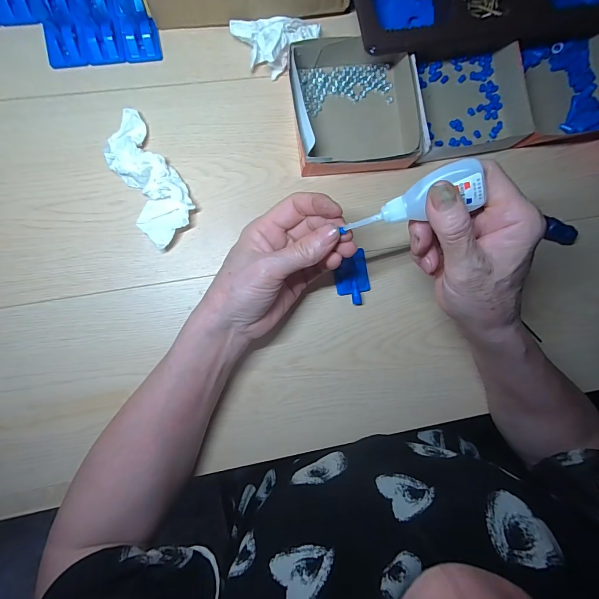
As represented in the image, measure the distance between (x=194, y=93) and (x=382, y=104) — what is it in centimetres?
19.6

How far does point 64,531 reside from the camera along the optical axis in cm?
26.7

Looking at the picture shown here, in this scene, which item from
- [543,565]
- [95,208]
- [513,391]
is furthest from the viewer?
[95,208]

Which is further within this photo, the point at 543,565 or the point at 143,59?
the point at 143,59

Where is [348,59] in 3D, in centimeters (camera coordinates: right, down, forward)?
(5.1, -25.0, 36.0)

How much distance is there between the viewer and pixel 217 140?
353mm

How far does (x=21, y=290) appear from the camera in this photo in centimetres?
32.4

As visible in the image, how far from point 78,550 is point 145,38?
1.461ft

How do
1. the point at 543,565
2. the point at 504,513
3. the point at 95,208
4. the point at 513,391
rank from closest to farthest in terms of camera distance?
1. the point at 543,565
2. the point at 504,513
3. the point at 513,391
4. the point at 95,208

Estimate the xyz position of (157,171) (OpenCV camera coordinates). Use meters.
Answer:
(-0.134, -0.121, 0.327)

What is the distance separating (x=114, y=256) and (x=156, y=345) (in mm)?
96

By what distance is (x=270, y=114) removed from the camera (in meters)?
0.36

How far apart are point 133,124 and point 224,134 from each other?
8.7cm

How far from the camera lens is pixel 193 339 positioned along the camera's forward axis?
28.2cm

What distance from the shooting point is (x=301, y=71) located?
1.165ft

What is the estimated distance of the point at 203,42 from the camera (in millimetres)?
355

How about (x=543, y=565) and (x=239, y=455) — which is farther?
(x=239, y=455)

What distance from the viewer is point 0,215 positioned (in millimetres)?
325

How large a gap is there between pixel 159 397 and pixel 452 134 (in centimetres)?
39.4

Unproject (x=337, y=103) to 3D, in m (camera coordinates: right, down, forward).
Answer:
(0.040, -0.207, 0.365)

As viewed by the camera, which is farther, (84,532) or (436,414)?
(436,414)

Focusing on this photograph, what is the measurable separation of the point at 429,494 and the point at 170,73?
45.1cm

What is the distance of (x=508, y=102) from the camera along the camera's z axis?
371 millimetres
